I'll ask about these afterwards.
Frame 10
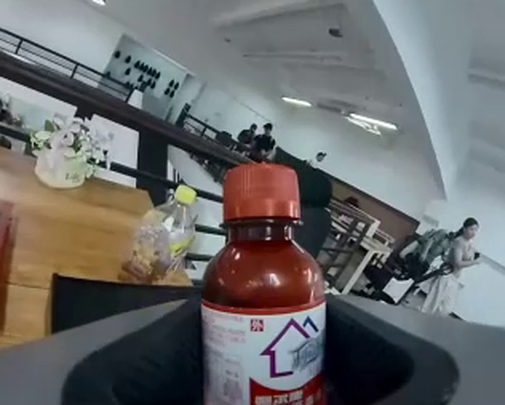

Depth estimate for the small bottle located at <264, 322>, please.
~0.07 m
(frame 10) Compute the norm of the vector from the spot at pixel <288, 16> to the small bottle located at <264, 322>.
~4.87 m
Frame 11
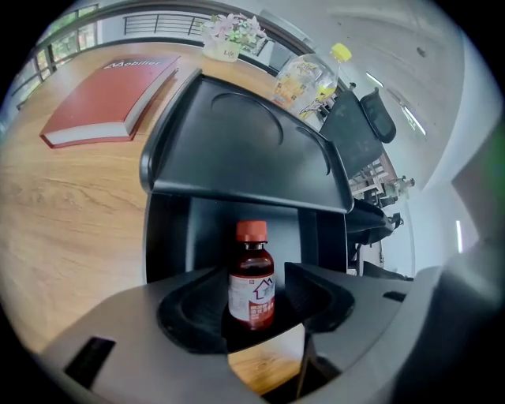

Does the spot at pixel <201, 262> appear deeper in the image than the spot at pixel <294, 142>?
no
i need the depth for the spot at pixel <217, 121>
~0.09 m
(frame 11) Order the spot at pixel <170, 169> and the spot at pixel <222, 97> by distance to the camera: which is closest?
the spot at pixel <170, 169>
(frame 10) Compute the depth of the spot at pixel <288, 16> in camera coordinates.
~3.55 m
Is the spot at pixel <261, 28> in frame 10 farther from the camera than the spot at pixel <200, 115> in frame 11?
yes
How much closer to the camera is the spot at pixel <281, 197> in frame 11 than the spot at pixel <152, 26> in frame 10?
4.67 m
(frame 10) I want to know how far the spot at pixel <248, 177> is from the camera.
~0.08 m
